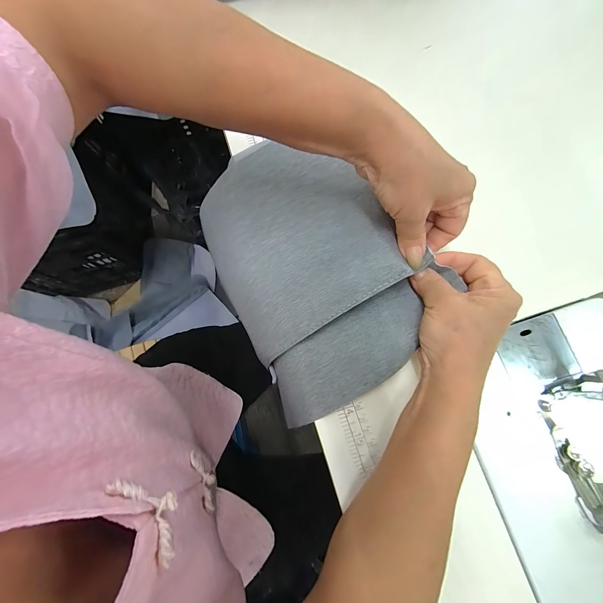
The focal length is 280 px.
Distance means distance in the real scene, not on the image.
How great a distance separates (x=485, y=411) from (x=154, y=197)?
837mm

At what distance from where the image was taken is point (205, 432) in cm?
37.6

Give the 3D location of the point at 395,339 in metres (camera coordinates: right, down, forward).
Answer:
(0.076, 0.030, 0.221)

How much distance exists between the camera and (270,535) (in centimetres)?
35.9

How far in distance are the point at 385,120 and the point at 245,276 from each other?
0.17m

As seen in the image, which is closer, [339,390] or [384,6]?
[339,390]

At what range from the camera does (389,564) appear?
16.6cm

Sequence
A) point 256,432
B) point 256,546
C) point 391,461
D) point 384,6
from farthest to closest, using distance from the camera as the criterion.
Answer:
1. point 256,432
2. point 256,546
3. point 384,6
4. point 391,461

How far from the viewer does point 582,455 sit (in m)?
0.23

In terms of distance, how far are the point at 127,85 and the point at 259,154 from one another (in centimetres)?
13.8

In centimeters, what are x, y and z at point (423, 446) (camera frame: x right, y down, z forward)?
(8.0, 9.4, 18.0)

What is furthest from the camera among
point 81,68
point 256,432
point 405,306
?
point 256,432

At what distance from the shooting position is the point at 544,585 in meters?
0.22

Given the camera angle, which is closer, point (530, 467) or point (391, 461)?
point (391, 461)

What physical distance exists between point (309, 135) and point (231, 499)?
0.42 meters

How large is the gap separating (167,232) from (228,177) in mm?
763

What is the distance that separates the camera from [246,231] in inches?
10.70

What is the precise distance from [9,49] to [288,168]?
18.7cm

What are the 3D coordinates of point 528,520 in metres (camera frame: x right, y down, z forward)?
(0.186, 0.179, 0.226)

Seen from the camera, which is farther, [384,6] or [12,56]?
[384,6]

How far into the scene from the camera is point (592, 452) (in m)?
0.23

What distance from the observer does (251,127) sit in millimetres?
182

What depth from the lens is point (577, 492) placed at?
0.735 feet
